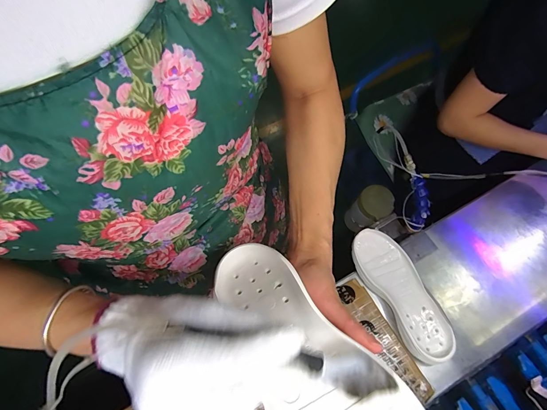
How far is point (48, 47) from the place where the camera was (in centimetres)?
16.0

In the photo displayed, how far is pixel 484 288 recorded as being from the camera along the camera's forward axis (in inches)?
22.74

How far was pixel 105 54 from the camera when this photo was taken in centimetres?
16.7

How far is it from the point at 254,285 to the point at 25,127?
0.762 ft

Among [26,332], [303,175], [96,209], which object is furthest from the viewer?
[303,175]

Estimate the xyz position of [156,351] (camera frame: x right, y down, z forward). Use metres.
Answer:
(-0.068, 0.086, 0.189)

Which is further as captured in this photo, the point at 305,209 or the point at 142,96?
the point at 305,209

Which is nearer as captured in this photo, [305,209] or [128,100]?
[128,100]

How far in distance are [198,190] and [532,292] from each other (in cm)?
62.2

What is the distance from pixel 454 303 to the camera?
0.571m

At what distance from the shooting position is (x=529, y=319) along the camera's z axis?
555 millimetres

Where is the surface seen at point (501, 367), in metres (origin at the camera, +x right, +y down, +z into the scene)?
(0.392, 0.280, 0.556)

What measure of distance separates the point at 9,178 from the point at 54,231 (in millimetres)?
51

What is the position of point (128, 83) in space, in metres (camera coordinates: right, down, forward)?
(-0.079, -0.066, 0.176)

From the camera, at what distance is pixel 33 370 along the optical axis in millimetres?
820

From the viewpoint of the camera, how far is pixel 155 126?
0.197 meters

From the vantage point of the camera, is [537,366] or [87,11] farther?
[537,366]

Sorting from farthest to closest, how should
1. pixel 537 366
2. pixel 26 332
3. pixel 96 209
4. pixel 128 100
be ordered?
1. pixel 537 366
2. pixel 26 332
3. pixel 96 209
4. pixel 128 100

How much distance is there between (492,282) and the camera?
0.582m

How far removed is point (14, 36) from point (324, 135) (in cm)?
28.1

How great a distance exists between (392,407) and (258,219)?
0.246 metres

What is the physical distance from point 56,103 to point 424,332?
587 mm

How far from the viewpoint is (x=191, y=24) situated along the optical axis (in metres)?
0.182
